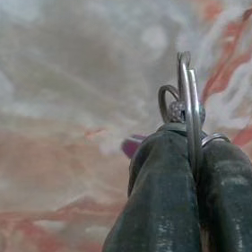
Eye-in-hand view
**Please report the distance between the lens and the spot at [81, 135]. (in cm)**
Looks like 32.9cm.

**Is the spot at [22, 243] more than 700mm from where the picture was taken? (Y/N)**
N

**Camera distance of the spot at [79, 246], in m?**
Close to 0.381m.

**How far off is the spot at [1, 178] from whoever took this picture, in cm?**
Somewhere near 31.2cm.

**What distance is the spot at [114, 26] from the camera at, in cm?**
30.2cm or so.

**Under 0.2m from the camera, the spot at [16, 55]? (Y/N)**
N

